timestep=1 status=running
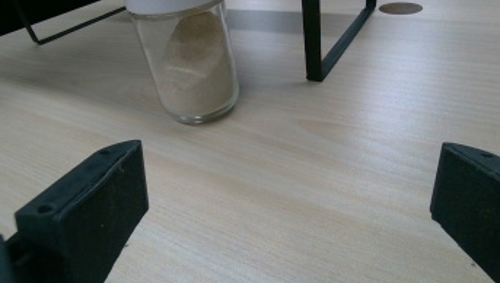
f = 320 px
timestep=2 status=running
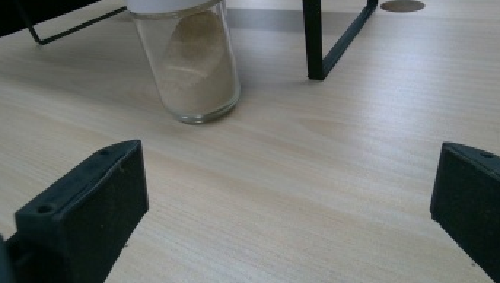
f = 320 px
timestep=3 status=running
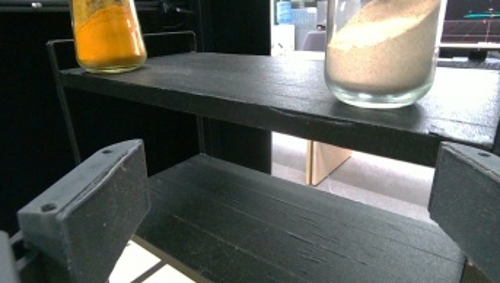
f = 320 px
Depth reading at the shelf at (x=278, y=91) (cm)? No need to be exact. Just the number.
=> 19
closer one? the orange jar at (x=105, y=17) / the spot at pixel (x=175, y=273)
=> orange jar at (x=105, y=17)
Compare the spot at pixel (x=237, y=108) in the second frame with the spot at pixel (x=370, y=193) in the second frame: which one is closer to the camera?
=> spot at pixel (x=370, y=193) in the second frame
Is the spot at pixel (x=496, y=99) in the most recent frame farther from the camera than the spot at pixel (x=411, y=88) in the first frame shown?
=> no
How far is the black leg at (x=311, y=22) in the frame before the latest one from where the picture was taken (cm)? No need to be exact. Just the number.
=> 29
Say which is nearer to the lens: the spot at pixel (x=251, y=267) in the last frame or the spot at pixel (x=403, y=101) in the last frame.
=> spot at pixel (x=403, y=101) in the last frame
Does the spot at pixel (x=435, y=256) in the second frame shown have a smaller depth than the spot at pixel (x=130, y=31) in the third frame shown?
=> yes
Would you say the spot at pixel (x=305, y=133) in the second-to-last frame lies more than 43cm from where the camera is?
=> no
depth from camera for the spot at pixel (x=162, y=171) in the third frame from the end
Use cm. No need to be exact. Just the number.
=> 25
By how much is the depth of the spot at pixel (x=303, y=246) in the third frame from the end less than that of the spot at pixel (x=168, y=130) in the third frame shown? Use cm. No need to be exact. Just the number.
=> 120
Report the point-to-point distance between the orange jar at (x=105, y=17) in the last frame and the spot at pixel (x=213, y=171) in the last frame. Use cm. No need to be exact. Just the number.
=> 22
